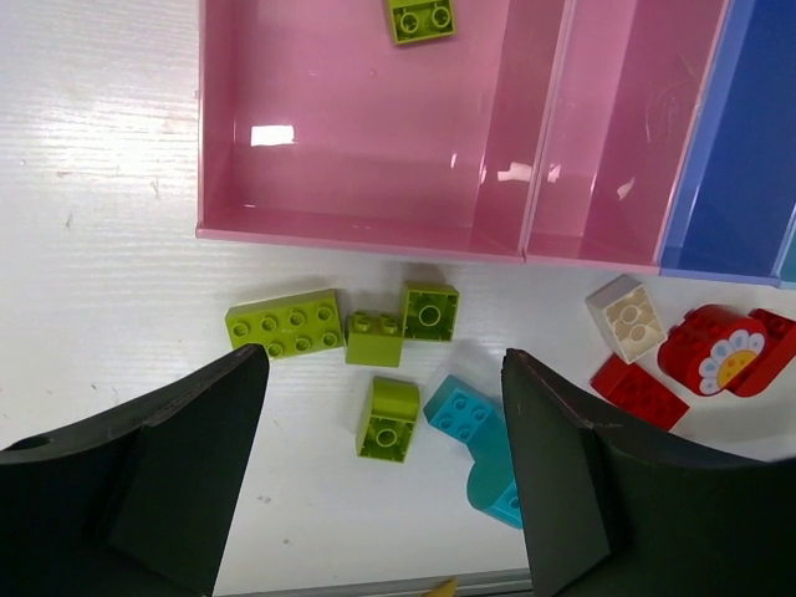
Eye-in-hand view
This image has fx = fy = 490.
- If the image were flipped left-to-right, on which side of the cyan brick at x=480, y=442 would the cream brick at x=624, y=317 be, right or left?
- left
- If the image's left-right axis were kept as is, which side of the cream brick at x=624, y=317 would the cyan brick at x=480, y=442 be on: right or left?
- left
